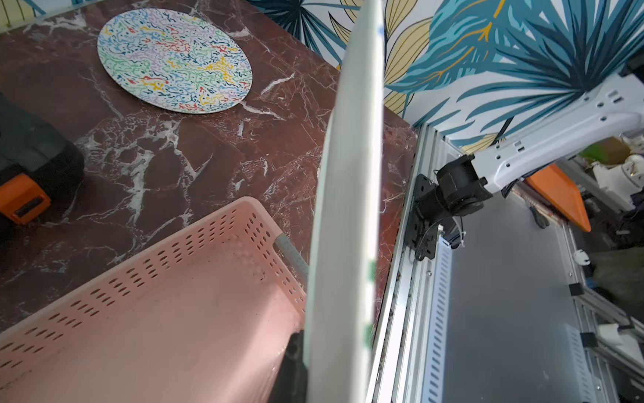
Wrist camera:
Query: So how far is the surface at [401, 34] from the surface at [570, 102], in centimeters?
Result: 42.5 cm.
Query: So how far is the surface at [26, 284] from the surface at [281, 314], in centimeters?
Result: 28.4 cm.
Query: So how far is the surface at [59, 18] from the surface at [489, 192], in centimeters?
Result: 77.5 cm.
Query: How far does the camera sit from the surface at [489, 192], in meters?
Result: 0.433 m.
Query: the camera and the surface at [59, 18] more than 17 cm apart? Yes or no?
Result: Yes.
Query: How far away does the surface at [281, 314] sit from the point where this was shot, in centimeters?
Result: 34.7 cm.
